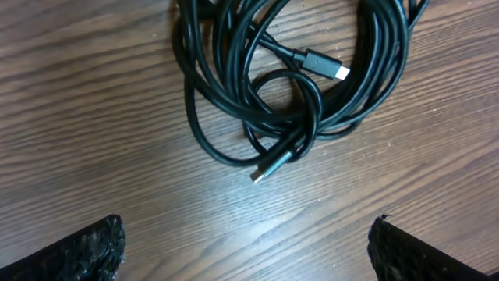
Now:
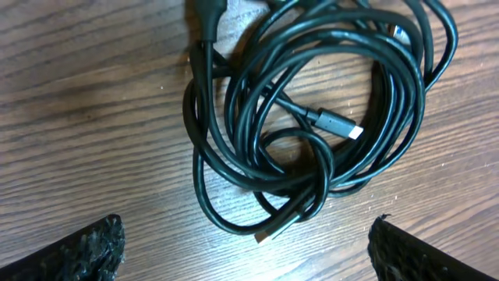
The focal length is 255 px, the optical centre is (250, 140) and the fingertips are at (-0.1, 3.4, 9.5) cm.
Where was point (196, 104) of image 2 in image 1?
[184, 38]
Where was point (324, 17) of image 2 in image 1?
out of view
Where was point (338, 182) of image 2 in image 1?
[329, 124]
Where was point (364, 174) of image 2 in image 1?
[354, 115]
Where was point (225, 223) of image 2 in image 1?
[220, 155]
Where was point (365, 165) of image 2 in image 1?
[354, 106]
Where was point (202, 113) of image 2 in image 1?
[191, 46]
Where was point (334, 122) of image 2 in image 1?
[320, 63]
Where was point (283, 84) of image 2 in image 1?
[267, 22]
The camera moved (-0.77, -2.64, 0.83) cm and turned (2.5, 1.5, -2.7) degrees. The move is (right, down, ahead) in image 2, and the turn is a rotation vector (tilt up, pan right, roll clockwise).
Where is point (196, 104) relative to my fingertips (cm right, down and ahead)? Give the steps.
In image 1: (184, 38)
Lens distortion: small
Without the rotation = (184, 38) rotated by (-2.5, -1.5, 2.7) degrees = (183, 47)
Parallax in y = 47 − 104 = -57 px
Pixels from centre = 47 − 140 = -93 px
Depth = (focal length × move down − pixels from centre × move ahead) / parallax = (255 × (-2.64) − (-93) × 0.83) / (-57) = (-673.2 − (-77.19)) / (-57) = -596.01 / (-57) = 10.5 cm
Right of the camera = (x − centre x) × depth / focal length = (196 − 250) × 10.5 / 255 = -2.2 cm
Down from the camera = (y − centre y) × depth / focal length = (104 − 140) × 10.5 / 255 = -1.5 cm
Offset = (right, down, depth) − fingertips = (-2.2, -1.5, 10.5) − (-0.1, 3.4, 9.5) = (-2.1, -4.9, 1.0) cm
Would the fingertips close on that exact spot? no
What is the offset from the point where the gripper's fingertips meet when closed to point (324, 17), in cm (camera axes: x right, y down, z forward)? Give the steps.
In image 1: out of view, so can't triangulate
Depth by eye ≈ 11.1 cm
Right of the camera = (x − centre x) × depth / focal length = (324 − 250) × 11.1 / 255 = 3.2 cm
Down from the camera = (y − centre y) × depth / focal length = (17 − 140) × 11.1 / 255 = -5.4 cm
Offset = (right, down, depth) − fingertips = (3.2, -5.4, 11.1) − (-0.1, 3.4, 9.5) = (3.3, -8.8, 1.6) cm
Would the fingertips close on that exact spot? no
